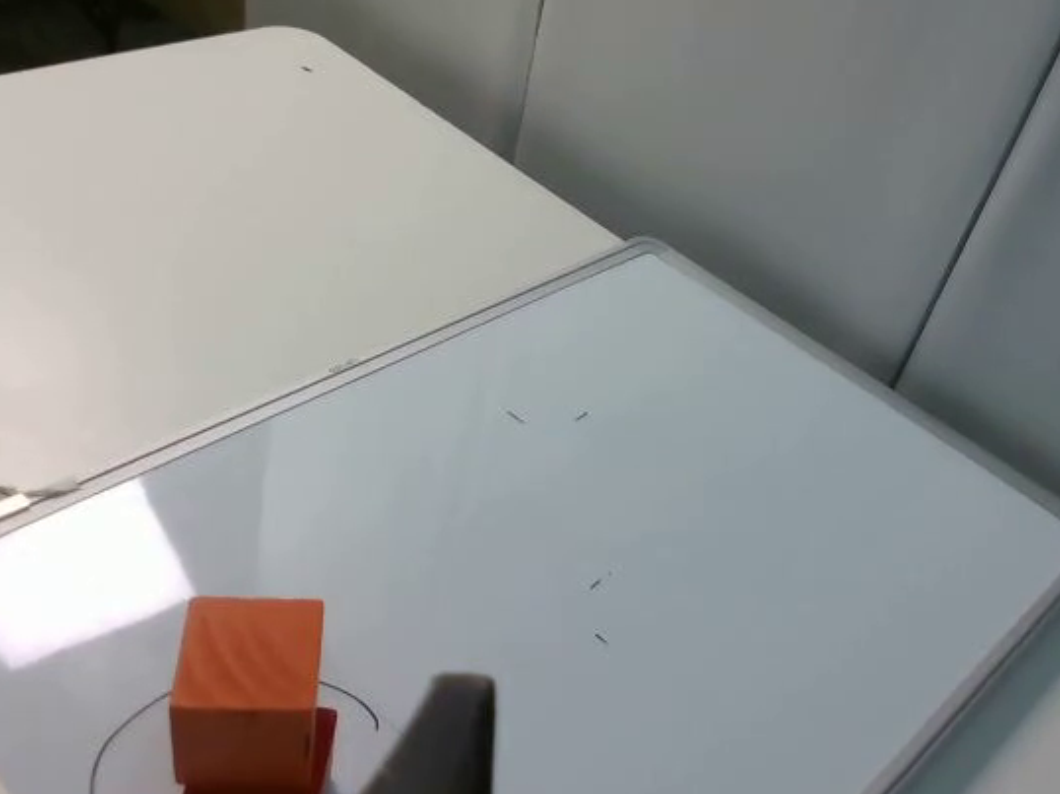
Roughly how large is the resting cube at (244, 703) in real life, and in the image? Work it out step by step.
True size ≈ 6.6 cm
Endpoints: (242, 782), (248, 599)
Size in the image = sqrt((248 - 242)^2 + (782 - 599)^2) = 183 px
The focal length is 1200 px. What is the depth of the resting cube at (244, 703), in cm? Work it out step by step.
Distance from the camera = focal length * true size / size in the image = 1200 * 6.6 / 183 = 43.3 cm
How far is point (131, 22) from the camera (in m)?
2.487
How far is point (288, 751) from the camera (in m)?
0.432
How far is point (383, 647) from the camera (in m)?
0.574
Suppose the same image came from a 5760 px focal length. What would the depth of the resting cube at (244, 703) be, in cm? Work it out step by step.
Distance from the camera = focal length * true size / size in the image = 5760 * 6.6 / 183 = 207.7 cm
